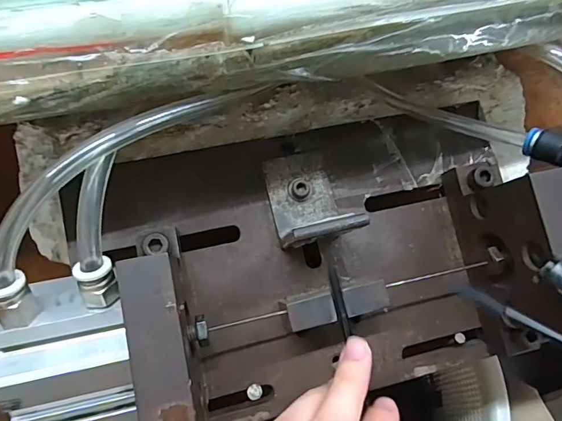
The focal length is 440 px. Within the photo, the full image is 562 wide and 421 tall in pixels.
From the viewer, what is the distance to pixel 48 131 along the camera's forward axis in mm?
249

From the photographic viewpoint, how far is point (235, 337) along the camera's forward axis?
0.23 meters

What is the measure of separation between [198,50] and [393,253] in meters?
0.15

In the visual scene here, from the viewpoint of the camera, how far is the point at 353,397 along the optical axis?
17.6 cm

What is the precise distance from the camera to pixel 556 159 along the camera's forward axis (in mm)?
202

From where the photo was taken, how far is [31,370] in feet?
0.53

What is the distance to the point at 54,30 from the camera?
15.4cm

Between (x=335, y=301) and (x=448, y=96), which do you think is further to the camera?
(x=448, y=96)

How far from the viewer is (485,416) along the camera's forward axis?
434 mm

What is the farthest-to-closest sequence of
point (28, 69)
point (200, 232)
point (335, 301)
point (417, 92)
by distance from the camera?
point (417, 92) → point (200, 232) → point (335, 301) → point (28, 69)

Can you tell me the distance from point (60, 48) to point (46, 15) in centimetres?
1.1

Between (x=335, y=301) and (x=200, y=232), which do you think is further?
(x=200, y=232)

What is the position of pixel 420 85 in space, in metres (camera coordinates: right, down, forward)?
(0.091, -0.081, 0.289)

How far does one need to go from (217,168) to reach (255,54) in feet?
0.28

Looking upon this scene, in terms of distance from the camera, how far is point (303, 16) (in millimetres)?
170

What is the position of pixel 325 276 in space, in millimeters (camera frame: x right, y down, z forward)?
(24, 36, 243)

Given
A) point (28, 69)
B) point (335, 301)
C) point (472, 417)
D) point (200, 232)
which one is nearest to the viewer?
point (28, 69)

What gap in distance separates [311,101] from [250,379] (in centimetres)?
16.6

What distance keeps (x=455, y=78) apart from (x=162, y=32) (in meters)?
0.20

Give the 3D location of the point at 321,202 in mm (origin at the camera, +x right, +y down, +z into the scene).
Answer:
(22, -4, 244)

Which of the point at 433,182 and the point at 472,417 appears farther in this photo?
the point at 472,417

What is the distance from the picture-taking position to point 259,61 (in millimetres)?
175

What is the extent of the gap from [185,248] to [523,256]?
0.17 m
